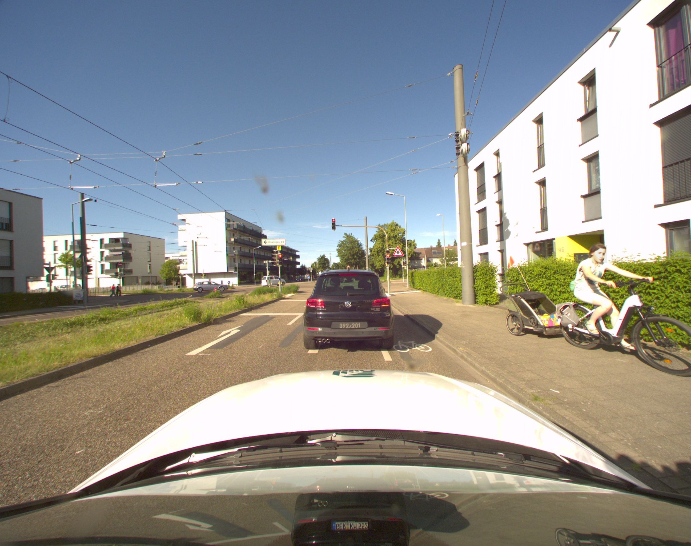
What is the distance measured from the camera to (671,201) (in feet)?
23.0

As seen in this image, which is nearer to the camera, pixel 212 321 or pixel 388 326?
pixel 388 326

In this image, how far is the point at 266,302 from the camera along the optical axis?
13770 millimetres

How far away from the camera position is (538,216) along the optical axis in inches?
471

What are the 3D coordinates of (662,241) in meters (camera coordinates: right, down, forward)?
(8.85, -0.85, 7.34)

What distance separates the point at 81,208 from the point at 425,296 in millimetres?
31529

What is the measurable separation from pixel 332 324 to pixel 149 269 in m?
80.1

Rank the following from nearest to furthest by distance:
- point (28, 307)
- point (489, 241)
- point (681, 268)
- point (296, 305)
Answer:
point (681, 268) < point (296, 305) < point (489, 241) < point (28, 307)

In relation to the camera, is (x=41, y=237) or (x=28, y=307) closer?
(x=28, y=307)

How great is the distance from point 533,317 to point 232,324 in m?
8.07

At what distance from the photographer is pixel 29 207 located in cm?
2131

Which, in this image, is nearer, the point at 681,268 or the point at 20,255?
the point at 681,268

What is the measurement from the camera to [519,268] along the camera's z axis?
796 cm

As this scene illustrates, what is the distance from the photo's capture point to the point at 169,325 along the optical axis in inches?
277

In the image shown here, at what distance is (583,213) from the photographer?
9.61 m

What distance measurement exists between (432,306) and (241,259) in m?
61.6

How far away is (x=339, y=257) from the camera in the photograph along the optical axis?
71.2 metres

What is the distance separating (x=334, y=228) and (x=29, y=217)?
994 inches

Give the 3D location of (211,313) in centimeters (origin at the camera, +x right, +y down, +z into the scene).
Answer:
(-474, 141, 884)

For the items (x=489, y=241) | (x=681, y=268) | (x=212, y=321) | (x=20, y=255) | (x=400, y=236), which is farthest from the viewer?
(x=400, y=236)

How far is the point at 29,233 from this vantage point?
69.6ft

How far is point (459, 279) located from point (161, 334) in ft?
38.5

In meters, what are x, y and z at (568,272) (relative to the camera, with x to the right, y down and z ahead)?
(3.78, 0.02, 4.48)
